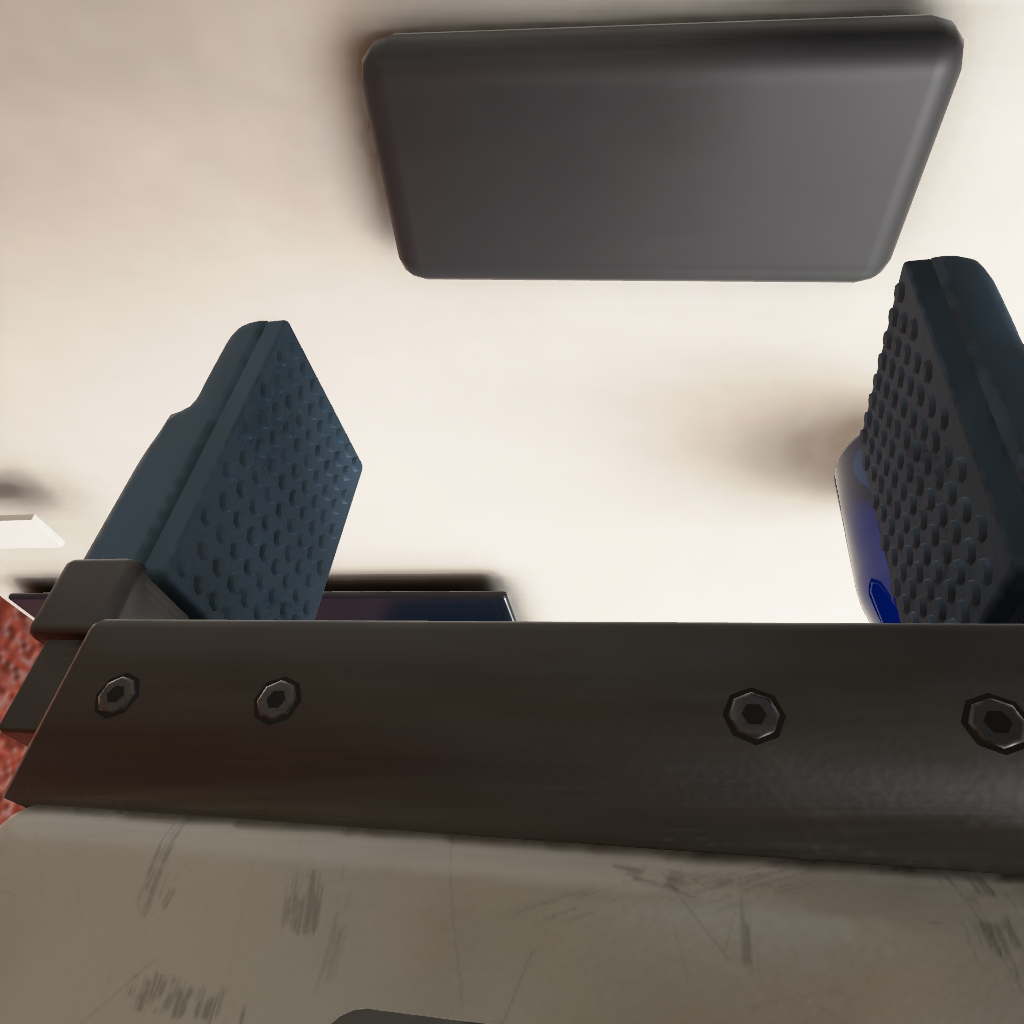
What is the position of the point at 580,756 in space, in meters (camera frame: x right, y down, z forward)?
(0.006, 0.020, 0.061)

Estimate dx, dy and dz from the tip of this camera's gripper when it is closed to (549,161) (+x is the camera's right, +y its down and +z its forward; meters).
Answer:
(-0.003, -0.059, 0.044)

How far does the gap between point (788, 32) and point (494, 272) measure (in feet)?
0.278

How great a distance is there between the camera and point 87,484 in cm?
33.1

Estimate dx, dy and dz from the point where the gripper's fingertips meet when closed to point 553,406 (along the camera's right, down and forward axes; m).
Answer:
(0.002, -0.014, 0.131)

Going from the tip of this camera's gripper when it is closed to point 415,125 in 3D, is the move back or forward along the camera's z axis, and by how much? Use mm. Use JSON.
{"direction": "forward", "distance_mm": 41}

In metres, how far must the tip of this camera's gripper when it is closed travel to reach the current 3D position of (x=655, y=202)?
0.075

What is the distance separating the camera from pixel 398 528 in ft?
1.081

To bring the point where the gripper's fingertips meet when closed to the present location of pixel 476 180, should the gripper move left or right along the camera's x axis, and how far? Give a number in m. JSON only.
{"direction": "left", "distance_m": 0.021}

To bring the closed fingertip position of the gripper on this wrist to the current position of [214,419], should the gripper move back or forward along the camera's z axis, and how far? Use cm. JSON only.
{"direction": "back", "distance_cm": 1.9}

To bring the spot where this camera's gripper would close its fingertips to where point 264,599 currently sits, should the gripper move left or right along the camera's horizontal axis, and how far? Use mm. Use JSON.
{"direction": "left", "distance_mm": 51}

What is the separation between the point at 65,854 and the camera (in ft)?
0.209

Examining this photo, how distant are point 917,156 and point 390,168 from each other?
12.0cm

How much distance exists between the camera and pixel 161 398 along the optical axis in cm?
28.0

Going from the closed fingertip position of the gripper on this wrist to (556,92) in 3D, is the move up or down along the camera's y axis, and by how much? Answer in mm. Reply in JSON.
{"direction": "up", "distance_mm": 69}

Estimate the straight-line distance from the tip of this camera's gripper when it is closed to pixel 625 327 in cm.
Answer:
10.9

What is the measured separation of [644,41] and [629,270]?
0.172ft

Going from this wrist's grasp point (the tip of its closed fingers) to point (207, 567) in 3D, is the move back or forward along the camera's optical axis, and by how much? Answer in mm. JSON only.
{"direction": "back", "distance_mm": 27}

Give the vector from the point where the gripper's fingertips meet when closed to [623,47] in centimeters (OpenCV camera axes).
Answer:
(1.1, -7.5, 2.7)

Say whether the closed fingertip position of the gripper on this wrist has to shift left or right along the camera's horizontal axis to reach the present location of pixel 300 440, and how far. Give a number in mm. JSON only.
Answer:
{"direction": "left", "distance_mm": 48}
